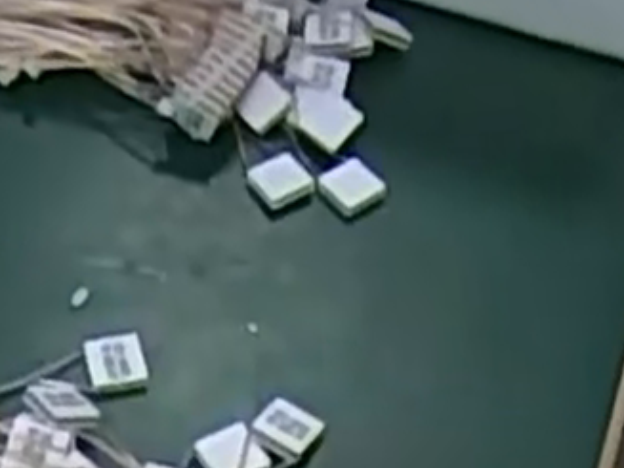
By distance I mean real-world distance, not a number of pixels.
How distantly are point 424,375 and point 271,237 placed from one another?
0.06 metres

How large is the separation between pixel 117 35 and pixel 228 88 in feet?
0.13

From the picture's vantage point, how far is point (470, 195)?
18.60 inches

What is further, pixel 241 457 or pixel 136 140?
pixel 136 140

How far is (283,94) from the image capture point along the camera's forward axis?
472 mm

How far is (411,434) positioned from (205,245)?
3.21 inches

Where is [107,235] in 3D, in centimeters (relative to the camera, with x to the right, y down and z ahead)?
(-6.0, 0.1, 44.3)

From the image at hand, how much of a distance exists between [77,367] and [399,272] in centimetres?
10.4

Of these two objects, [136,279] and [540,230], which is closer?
[136,279]

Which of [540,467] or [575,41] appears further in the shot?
[575,41]

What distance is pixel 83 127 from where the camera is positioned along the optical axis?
46.8cm

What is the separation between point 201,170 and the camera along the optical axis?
1.518ft

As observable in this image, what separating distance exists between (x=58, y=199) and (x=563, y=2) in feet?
0.57

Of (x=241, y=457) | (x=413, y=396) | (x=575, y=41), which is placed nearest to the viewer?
(x=241, y=457)

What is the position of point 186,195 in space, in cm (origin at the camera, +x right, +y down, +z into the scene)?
(-3.8, -1.1, 45.6)

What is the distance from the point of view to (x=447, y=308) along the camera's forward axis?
45.9 cm

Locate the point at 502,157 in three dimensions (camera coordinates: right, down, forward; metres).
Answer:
(0.059, -0.024, 0.483)

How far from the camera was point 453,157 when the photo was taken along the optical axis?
0.48 metres

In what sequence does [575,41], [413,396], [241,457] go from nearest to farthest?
1. [241,457]
2. [413,396]
3. [575,41]

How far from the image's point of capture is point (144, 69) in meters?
0.47

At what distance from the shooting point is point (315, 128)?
0.47 metres

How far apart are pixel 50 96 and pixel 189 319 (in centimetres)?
9.3

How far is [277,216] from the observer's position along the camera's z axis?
45.5 cm
